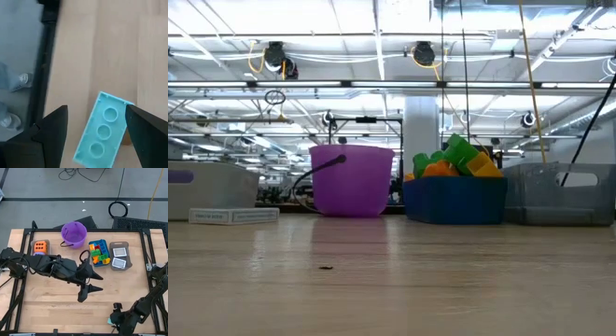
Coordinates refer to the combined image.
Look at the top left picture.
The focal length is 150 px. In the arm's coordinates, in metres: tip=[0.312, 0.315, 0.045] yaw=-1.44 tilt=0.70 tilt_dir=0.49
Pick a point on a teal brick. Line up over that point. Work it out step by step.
Teal brick: pixel (101, 131)
Going straight down, the gripper lands at: (101, 114)
Gap right in the image ≈ -0.001 m
Gap up in the image ≈ -0.014 m
Image right, in the arm's axes = (cos(yaw), sin(yaw)) = (cos(-1.44), sin(-1.44)) = (0.130, -0.991)
Image up, in the arm's axes = (-sin(yaw), cos(yaw)) = (0.991, 0.130)
Move = gap right × image right + gap up × image up = -0.001 × (0.130, -0.991) + (-0.014) × (0.991, 0.130) = (-0.014, -0.001) m
New position = tip + move = (0.312, 0.315) + (-0.014, -0.001) = (0.298, 0.314) m
Distance to move = √((-0.014)² + (-0.001)²) = 0.014 m
Lined up before moving (within 0.02 m)? 0.014 < 0.02, so yes
